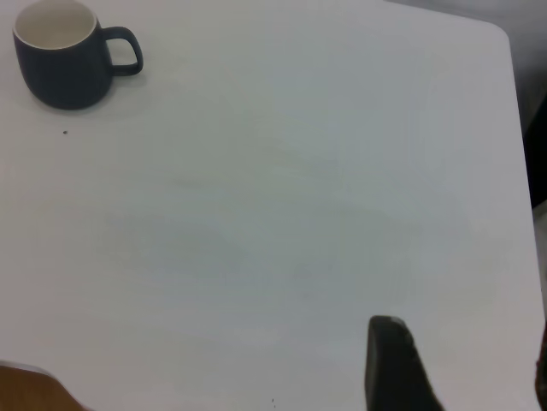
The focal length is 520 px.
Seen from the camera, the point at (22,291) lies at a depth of 460 mm.
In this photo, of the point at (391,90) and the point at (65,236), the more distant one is the point at (391,90).
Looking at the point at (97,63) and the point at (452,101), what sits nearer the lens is the point at (97,63).
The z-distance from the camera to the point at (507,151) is 596 mm.
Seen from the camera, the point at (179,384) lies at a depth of 435 mm.
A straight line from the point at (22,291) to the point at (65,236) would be 61 mm long.
